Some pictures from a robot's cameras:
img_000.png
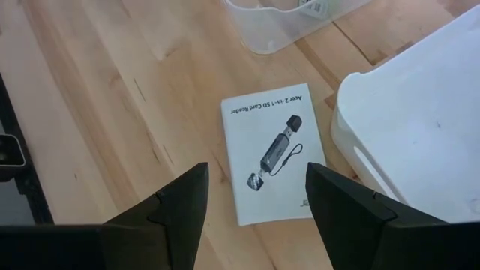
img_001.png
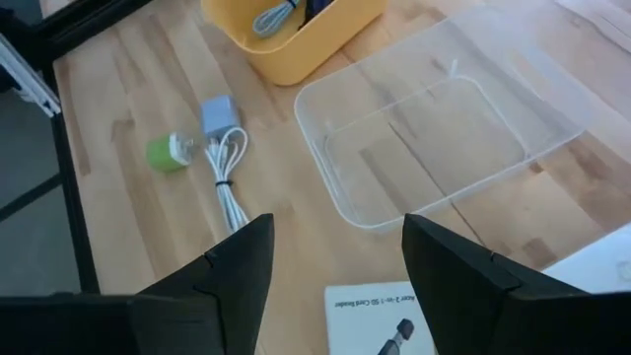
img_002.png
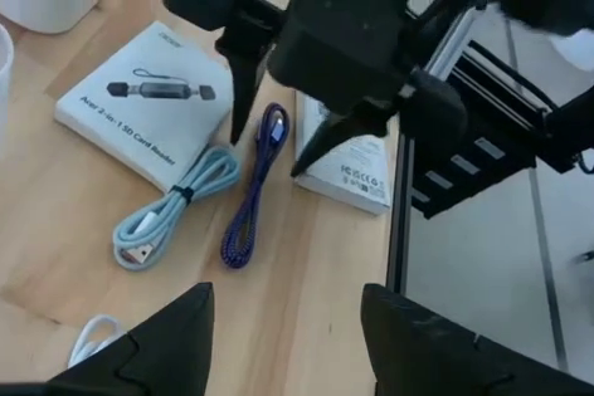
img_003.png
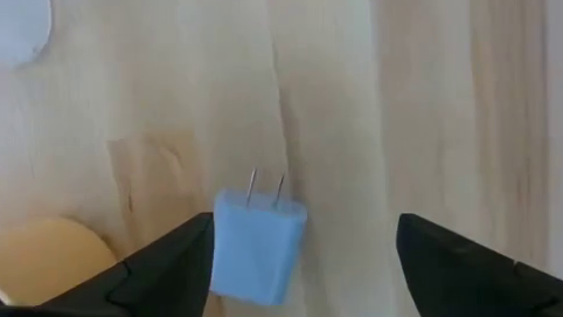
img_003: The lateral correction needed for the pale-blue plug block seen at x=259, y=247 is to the left.
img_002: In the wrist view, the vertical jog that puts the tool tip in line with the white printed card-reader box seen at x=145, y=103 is 4.3 centimeters up.
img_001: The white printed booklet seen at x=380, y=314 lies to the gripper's right.
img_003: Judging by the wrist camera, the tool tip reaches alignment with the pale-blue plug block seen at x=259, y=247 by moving down.
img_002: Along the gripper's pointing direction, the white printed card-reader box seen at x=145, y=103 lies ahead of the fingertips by 18.1 centimeters.
